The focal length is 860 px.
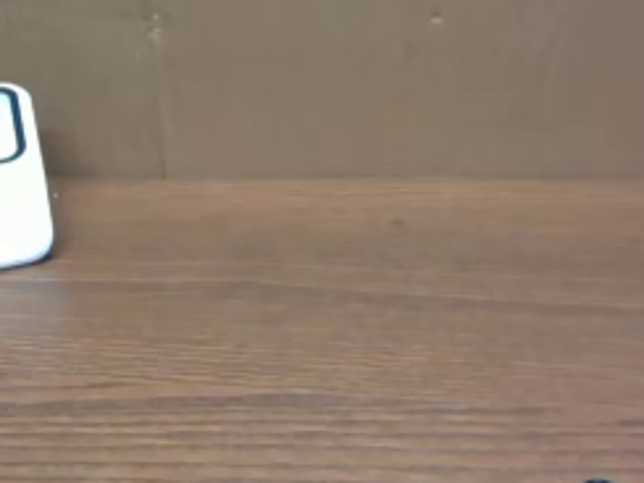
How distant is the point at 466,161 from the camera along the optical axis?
628mm

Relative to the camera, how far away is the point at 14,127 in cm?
53.1

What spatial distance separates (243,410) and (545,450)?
129 millimetres

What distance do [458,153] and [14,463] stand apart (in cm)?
38.2

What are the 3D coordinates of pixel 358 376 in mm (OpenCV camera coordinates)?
(15, 65, 424)

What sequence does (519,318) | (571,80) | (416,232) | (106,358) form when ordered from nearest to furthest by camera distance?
(106,358) < (519,318) < (416,232) < (571,80)

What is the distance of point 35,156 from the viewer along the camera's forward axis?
1.696 ft

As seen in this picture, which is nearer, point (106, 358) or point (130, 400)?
point (130, 400)

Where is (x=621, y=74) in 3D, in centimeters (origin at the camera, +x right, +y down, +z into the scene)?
(18.7, -10.8, 59.2)

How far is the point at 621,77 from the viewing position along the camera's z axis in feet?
1.94

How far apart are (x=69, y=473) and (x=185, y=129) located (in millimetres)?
329

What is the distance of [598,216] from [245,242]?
21.9 centimetres

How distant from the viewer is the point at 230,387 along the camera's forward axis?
1.362 ft

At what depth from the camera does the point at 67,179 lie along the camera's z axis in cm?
64.4

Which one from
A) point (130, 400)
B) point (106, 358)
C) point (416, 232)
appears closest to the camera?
point (130, 400)

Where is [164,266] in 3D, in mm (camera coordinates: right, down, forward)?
(-99, 16, 522)

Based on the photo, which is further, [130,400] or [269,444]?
[130,400]

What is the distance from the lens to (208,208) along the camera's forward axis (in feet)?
1.95

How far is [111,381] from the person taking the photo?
41.8 centimetres

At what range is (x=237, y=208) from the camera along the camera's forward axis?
0.59 metres

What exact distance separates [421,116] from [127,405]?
1.027 feet

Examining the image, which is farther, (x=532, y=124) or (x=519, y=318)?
(x=532, y=124)

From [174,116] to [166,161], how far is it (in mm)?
38
